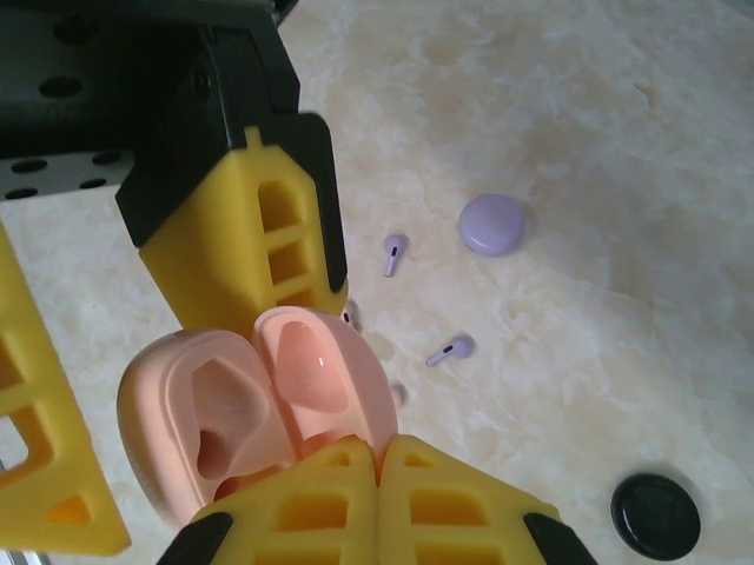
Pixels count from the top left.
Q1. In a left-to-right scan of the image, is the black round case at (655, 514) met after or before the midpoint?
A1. after

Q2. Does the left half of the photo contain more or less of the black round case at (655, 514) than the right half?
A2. less

